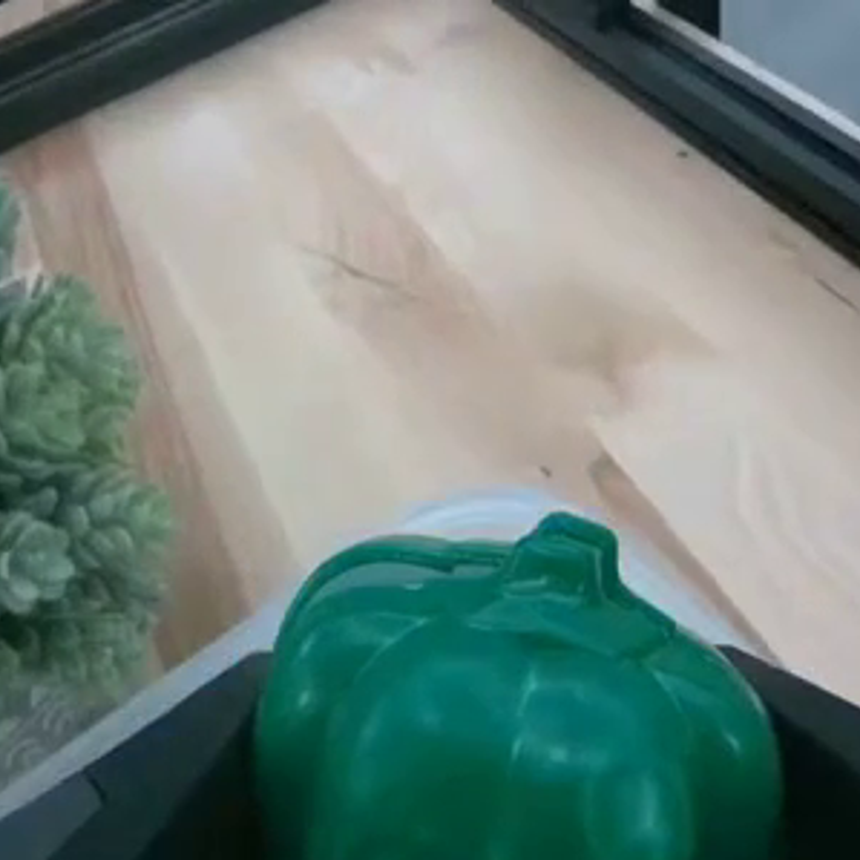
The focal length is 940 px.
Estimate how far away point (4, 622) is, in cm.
16.5
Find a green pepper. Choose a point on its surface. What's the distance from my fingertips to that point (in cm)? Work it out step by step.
Where the fingertips would meet: at (493, 682), depth: about 10.9 cm
Green pepper: at (507, 755), depth: about 6.9 cm
Forward = object depth - fingertip depth = 6.9 - 10.9 = -4.0 cm
Right of the fingertips: about -0.3 cm
Down from the fingertips: about -0.1 cm
Total distance = sqrt(forward^2 + right^2 + down^2) = sqrt((-4.0)^2 + (-0.3)^2 + (-0.1)^2) = 4.0 cm
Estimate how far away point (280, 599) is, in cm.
25.0
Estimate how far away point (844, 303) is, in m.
0.264
